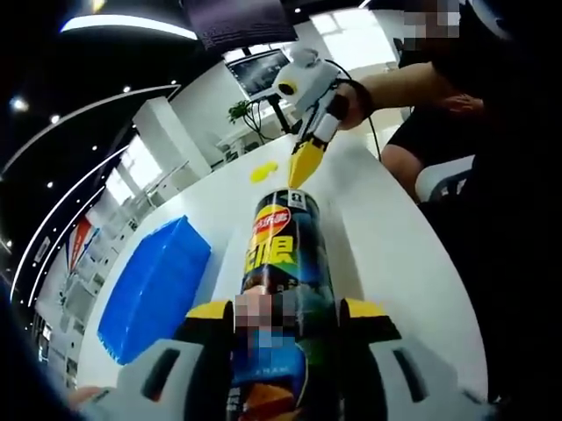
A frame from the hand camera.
What's nearer the camera in this picture, the point at column 210, row 314 or the point at column 263, row 66?
A: the point at column 210, row 314
B: the point at column 263, row 66

A

What's nearer the camera in this picture, the point at column 258, row 93 or the point at column 317, row 117?
A: the point at column 258, row 93
B: the point at column 317, row 117

B

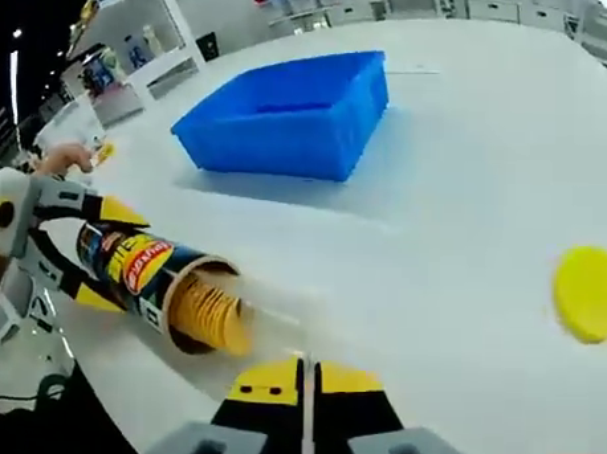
What's nearer the camera in this picture, the point at column 263, row 184 or the point at column 170, row 350?
A: the point at column 170, row 350
B: the point at column 263, row 184

A

What's nearer the camera in this picture, the point at column 513, row 236 or the point at column 493, row 328?
A: the point at column 493, row 328
B: the point at column 513, row 236

A

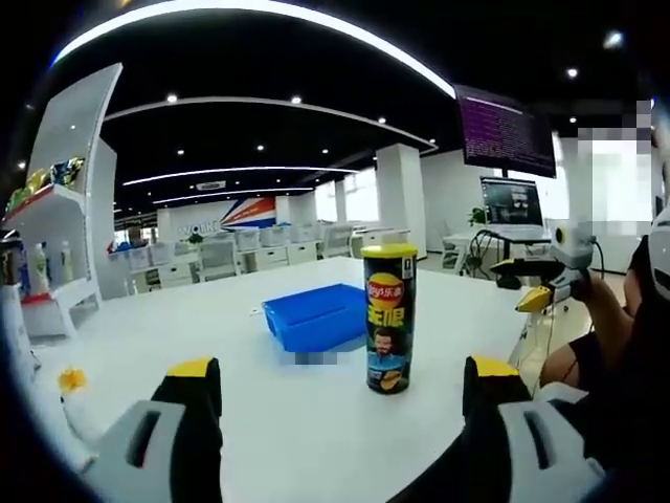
What's nearer the camera in this picture, the point at column 225, row 333 or the point at column 395, row 143?
A: the point at column 395, row 143
B: the point at column 225, row 333

B

What's nearer the camera in this picture, the point at column 453, row 171 or the point at column 500, row 184?
A: the point at column 453, row 171
B: the point at column 500, row 184

B

